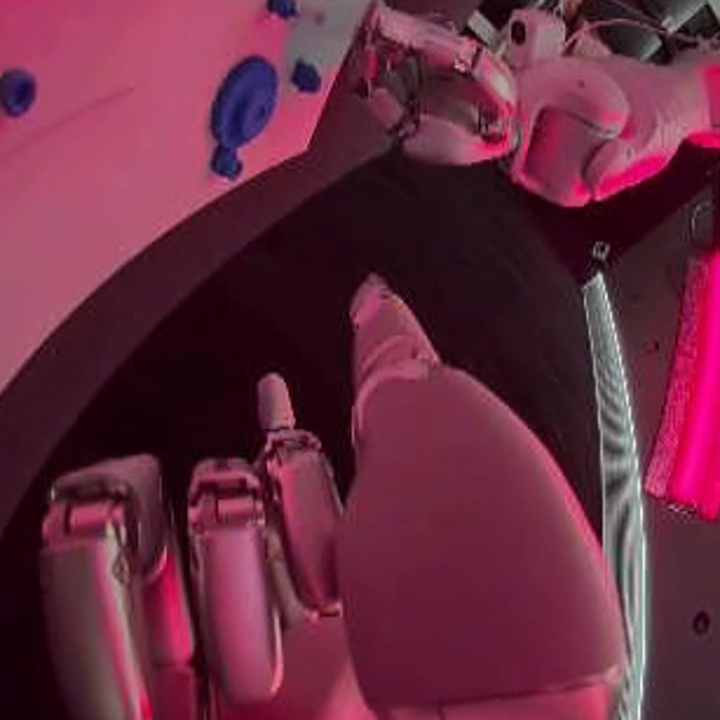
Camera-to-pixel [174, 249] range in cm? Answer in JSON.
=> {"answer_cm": 26.9}
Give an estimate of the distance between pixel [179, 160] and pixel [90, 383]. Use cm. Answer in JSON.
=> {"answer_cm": 17.9}
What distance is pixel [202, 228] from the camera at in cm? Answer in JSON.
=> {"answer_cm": 29.4}
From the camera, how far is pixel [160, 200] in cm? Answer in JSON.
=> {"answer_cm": 20.3}
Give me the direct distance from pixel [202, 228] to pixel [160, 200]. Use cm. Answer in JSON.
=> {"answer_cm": 9.2}
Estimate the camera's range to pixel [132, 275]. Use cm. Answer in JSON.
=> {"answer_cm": 22.8}
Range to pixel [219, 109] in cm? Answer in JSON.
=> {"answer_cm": 19.1}
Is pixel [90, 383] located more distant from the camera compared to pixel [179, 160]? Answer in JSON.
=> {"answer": true}
